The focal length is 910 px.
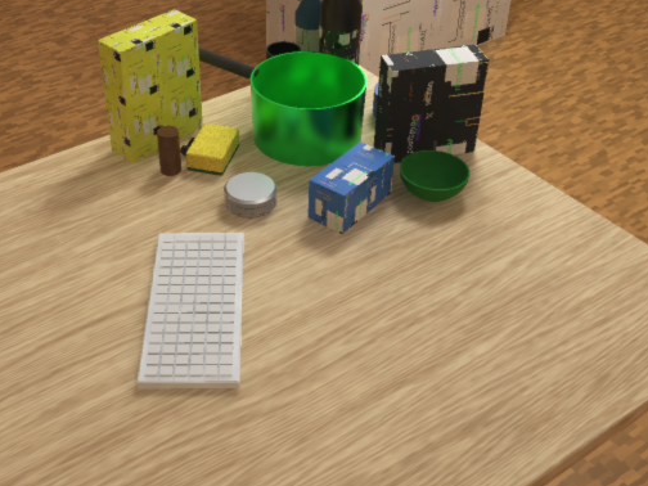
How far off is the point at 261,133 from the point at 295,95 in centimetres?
16.0

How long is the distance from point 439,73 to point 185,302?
562 millimetres

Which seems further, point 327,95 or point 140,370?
point 327,95

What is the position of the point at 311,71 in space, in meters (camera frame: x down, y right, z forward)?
(-0.313, -0.022, 1.655)

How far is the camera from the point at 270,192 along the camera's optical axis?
1437 millimetres

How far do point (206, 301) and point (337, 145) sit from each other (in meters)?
0.42

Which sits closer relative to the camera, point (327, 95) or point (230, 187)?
point (230, 187)

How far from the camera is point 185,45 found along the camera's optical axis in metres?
1.51

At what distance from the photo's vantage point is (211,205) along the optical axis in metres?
1.46

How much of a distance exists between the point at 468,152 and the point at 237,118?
0.42 meters

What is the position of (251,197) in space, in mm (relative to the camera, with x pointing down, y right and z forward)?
(-71, -114, 1425)

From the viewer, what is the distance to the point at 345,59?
1.61 meters

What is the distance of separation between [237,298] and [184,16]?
0.53 meters

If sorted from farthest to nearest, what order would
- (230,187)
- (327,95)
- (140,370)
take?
(327,95) → (230,187) → (140,370)

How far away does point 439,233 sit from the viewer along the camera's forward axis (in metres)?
1.43

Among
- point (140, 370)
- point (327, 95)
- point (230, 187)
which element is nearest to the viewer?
point (140, 370)

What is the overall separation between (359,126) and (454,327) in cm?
45.2

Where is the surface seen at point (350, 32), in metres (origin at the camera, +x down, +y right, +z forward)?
(-0.375, 0.047, 1.623)

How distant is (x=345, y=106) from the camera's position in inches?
59.12

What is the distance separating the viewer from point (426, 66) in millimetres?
1467

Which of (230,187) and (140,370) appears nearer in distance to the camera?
(140,370)

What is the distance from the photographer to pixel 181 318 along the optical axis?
1240 millimetres

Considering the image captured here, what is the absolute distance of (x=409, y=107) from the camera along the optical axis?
4.937 feet
